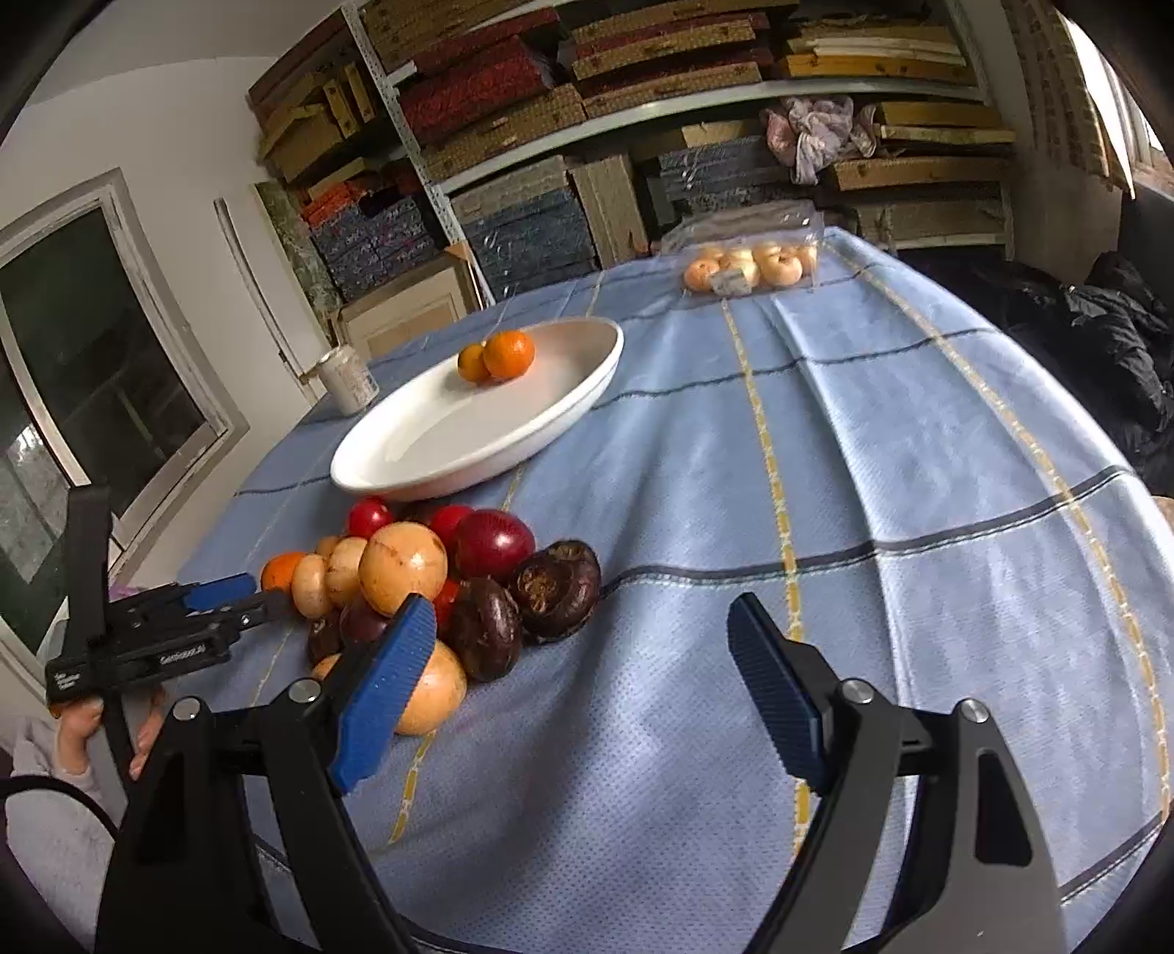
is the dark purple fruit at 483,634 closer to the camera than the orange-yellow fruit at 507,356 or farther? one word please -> closer
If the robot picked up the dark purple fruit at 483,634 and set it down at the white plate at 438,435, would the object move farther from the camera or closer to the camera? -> farther
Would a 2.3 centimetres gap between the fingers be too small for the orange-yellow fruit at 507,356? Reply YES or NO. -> YES
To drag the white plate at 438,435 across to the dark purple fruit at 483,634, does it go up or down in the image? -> down
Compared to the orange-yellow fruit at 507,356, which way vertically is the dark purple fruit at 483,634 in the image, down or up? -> down
